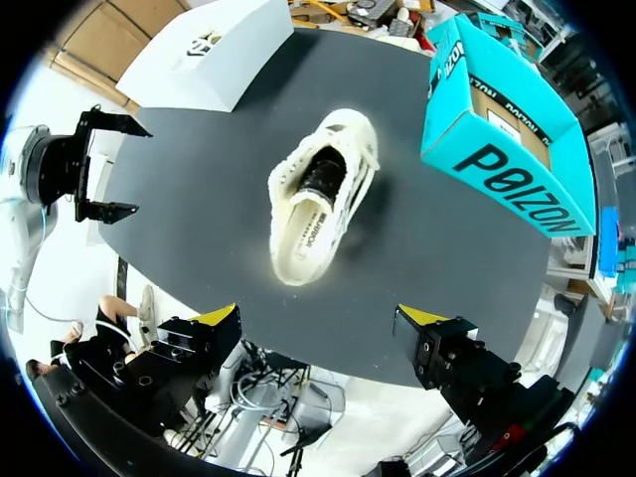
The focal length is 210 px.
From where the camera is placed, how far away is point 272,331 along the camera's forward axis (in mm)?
311

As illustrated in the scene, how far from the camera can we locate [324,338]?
0.303m

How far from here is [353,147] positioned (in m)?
0.231

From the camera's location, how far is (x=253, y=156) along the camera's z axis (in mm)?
324

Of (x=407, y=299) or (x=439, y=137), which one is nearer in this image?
(x=439, y=137)

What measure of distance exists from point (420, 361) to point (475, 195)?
33.7cm

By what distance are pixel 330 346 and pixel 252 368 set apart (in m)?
0.903

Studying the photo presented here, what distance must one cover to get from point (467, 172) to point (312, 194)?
24.4 centimetres

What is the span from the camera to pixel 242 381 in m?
0.822

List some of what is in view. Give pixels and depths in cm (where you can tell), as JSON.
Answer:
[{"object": "shoe", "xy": [319, 194], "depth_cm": 22.2}, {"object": "teal box", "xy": [497, 118]}]

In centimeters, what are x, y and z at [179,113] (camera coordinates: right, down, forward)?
(-32.3, -28.3, 34.8)

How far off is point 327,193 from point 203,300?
0.945 feet

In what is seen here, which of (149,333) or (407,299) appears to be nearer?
(407,299)

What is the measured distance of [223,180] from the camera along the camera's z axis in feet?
1.075

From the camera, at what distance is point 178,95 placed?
11.33 inches

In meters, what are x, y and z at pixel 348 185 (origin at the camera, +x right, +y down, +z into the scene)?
(0.032, -0.053, 0.217)

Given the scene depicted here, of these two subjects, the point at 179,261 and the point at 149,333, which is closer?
the point at 179,261

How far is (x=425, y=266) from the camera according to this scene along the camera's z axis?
0.293 metres
